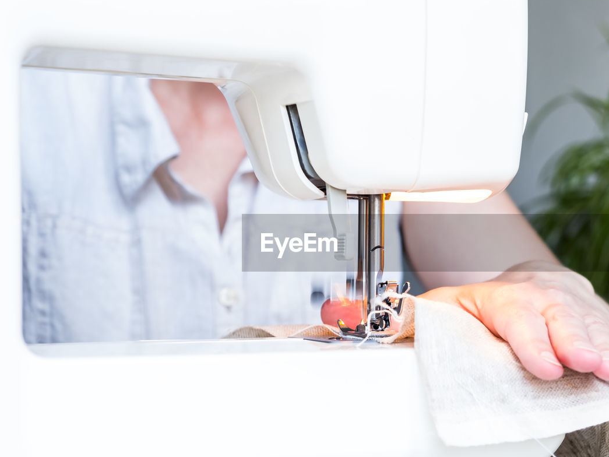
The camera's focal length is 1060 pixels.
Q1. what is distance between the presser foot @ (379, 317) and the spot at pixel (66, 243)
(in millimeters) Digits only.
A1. 309

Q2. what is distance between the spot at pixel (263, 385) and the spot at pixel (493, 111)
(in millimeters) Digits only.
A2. 153

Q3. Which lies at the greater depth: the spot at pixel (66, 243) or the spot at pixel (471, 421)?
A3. spot at pixel (66, 243)

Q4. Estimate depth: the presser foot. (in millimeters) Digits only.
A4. 470

